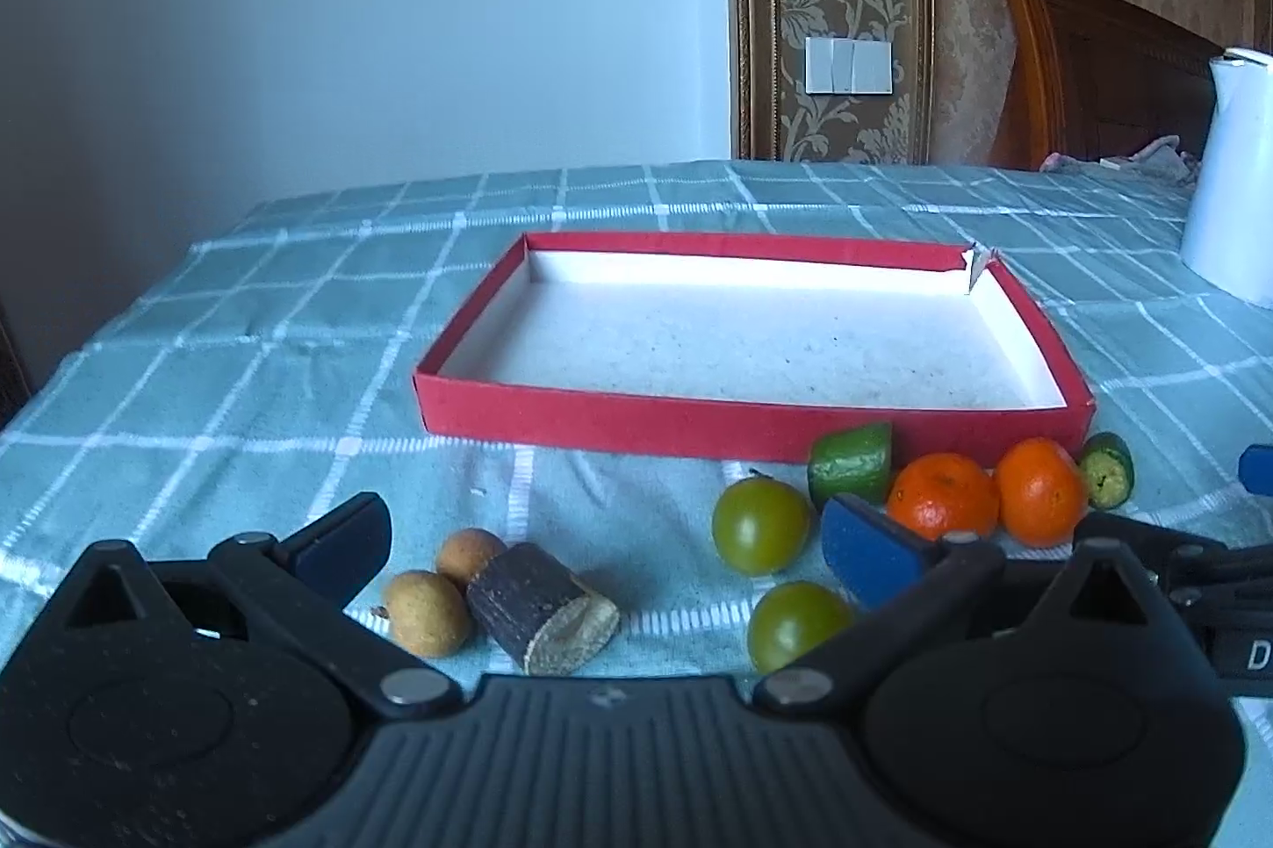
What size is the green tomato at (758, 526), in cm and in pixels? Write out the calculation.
Real size ≈ 3.3 cm
Edges: (737, 570), (781, 482)
Size in the image = √((781 - 737)² + (570 - 482)²) = 98 px
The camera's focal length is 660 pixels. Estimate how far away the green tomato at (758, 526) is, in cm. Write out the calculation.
Depth = focal length × real size / size in the image = 660 × 3.3 / 98 = 22.2 cm
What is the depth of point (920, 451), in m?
0.242
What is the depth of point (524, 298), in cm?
40.6
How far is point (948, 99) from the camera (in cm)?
103.3
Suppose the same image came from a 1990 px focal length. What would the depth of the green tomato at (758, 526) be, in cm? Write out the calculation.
Depth = focal length × real size / size in the image = 1990 × 3.3 / 98 = 67.0 cm
